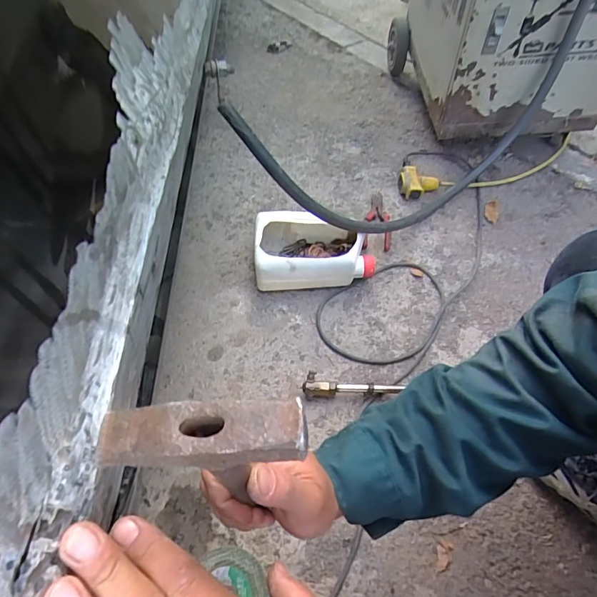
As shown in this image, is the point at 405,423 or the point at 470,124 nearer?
the point at 405,423

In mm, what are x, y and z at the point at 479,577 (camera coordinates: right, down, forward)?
(245, 377, 557)

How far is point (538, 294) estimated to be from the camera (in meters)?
0.830

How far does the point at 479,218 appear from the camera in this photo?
3.094 ft

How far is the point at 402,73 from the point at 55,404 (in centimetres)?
136.2

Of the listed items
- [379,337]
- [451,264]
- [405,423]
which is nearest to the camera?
[405,423]

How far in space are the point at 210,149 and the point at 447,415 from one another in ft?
3.258

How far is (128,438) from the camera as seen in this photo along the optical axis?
184 millimetres

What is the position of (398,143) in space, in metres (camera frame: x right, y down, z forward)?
(0.267, -0.414, 1.103)

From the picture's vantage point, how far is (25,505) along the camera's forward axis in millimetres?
177

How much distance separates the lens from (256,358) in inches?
29.50

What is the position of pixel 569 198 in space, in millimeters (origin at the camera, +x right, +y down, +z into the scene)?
(644, -237, 979)

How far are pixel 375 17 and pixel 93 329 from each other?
5.426ft

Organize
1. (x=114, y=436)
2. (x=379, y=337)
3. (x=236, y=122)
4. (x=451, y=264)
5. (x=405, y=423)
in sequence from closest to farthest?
(x=114, y=436)
(x=405, y=423)
(x=236, y=122)
(x=379, y=337)
(x=451, y=264)

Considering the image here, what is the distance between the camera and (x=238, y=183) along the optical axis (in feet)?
3.381

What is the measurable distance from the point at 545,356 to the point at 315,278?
49.6 centimetres

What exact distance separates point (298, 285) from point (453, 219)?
0.404 m

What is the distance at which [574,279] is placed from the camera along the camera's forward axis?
361mm

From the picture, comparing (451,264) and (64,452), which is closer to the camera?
(64,452)

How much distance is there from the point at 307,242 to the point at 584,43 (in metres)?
0.657

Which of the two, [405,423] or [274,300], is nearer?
[405,423]

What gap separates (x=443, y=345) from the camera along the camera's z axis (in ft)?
2.477

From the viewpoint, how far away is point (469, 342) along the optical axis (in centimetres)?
75.6
